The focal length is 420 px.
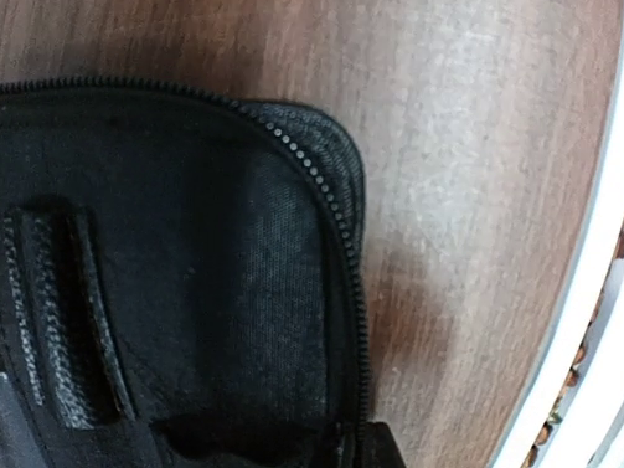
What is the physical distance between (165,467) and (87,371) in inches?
1.45

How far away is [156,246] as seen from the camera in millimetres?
83

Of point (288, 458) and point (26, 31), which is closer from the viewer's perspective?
point (26, 31)

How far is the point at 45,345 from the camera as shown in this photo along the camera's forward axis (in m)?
0.083

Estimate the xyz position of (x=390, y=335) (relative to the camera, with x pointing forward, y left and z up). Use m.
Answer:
(0.093, -0.018, -0.023)

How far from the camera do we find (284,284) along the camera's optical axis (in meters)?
0.085

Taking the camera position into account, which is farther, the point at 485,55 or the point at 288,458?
the point at 288,458

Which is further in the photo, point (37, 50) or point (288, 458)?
point (288, 458)

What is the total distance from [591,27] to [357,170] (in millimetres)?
65

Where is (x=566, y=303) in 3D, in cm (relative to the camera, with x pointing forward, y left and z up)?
(9.1, -6.4, -1.8)

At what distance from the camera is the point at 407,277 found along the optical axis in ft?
0.292

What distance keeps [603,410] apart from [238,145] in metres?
0.130

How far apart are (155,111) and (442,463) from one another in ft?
0.384

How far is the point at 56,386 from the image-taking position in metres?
0.085

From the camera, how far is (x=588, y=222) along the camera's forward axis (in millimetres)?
85

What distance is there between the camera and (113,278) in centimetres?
8.6

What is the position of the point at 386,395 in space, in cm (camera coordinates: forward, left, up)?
(9.8, -1.8, -4.0)

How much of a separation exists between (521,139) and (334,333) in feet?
0.191

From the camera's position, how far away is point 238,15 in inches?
2.94

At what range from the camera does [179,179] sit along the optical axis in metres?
0.080

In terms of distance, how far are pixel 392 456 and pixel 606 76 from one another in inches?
3.82
